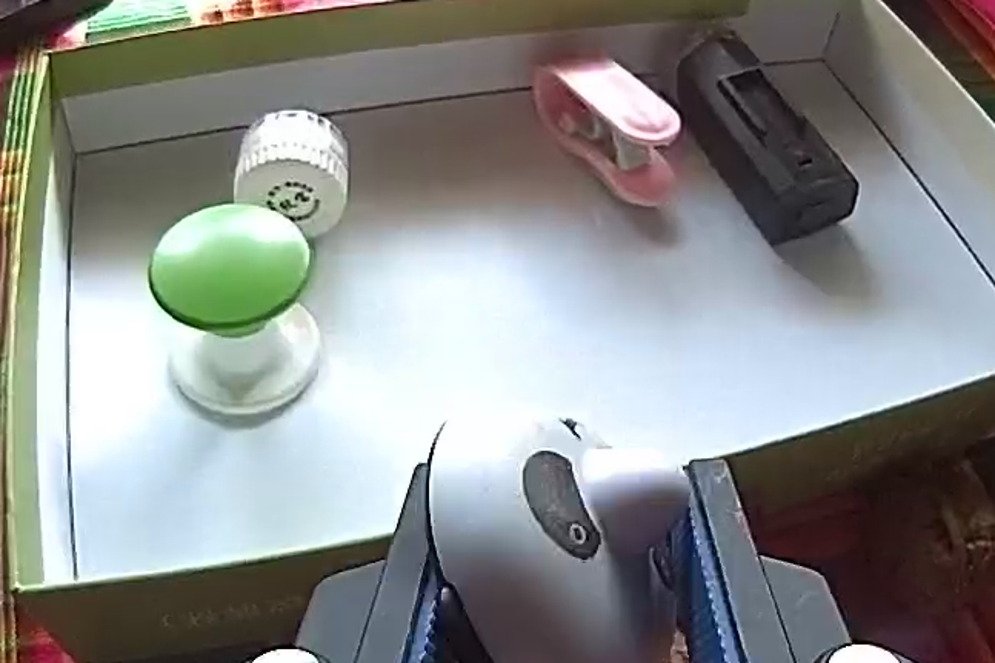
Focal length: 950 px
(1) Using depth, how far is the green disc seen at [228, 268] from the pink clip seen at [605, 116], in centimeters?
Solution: 10.2 centimeters.
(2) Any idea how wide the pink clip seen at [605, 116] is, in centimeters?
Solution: 2.7 centimeters.
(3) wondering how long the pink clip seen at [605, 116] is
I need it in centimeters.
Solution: 4.5 centimeters.
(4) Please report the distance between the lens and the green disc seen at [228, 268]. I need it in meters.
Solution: 0.177 meters.
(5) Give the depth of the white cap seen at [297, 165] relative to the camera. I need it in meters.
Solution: 0.209 meters.
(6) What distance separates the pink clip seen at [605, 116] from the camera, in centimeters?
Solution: 23.5 centimeters.
